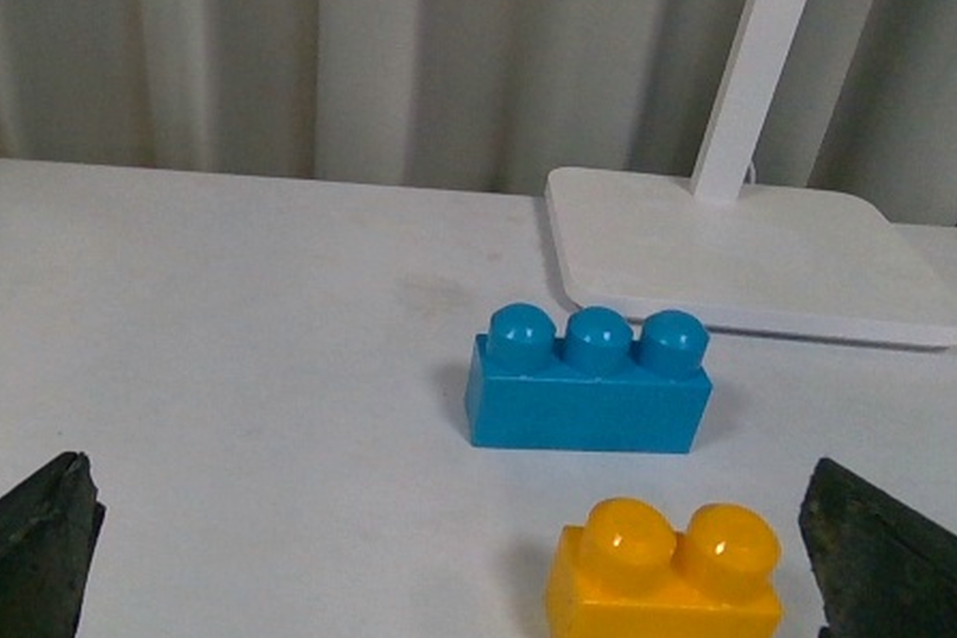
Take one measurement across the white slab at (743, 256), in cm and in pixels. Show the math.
Real span: about 21.9 cm
Edge pixels: (555, 239), (936, 275)
Span in the image = sqrt((936 - 555)^2 + (275 - 239)^2) = 383 px
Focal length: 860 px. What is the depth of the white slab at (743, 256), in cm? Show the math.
Distance from the camera = focal length * real span / span in the image = 860 * 21.9 / 383 = 49.2 cm
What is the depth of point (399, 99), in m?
0.600
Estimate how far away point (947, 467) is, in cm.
37.3
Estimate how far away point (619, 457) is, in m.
0.366
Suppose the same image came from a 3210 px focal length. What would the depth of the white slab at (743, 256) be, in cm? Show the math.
Distance from the camera = focal length * real span / span in the image = 3210 * 21.9 / 383 = 183.5 cm
